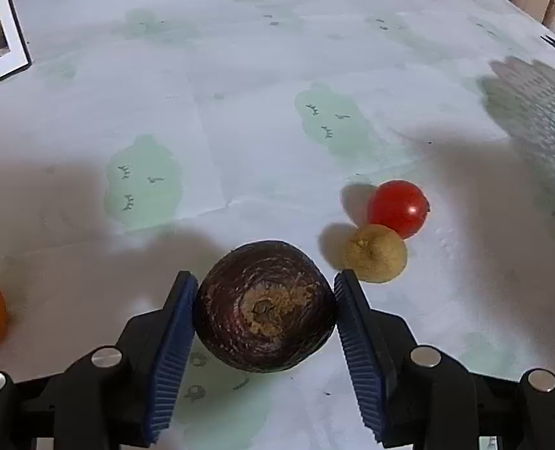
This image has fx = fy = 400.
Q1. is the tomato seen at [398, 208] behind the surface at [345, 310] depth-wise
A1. Yes

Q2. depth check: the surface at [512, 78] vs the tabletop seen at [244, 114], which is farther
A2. The more distant is the surface at [512, 78].

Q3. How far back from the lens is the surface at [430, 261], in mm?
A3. 187mm or so.

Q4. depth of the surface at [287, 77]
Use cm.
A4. The surface at [287, 77] sits about 26.7cm away.

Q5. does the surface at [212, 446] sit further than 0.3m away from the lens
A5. No

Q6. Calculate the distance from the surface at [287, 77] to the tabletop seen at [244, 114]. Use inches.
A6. Around 2.0in.

